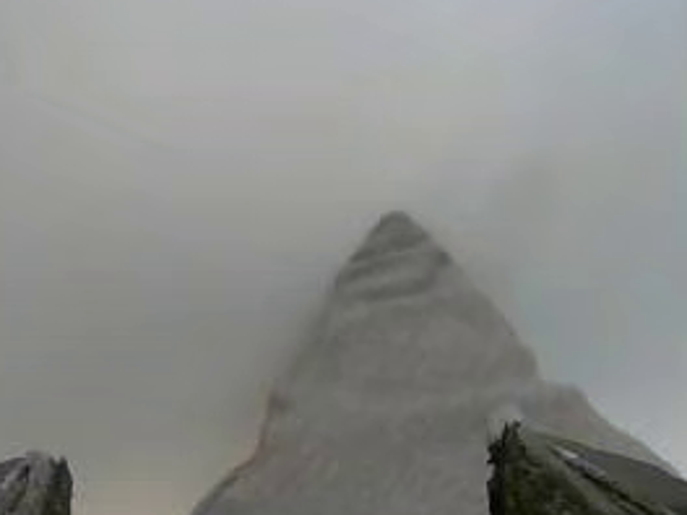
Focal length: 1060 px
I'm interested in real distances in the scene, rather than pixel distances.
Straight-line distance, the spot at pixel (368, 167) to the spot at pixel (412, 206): twenty-eight millimetres.
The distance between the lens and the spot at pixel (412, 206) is four hundred twenty-eight millimetres.
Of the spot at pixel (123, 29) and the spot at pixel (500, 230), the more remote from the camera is the spot at pixel (500, 230).
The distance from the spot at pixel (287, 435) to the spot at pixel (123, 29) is one hundred fifty millimetres.
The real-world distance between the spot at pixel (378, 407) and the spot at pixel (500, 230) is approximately one hundred two millimetres.
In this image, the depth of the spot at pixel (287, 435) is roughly three hundred seventy-six millimetres.
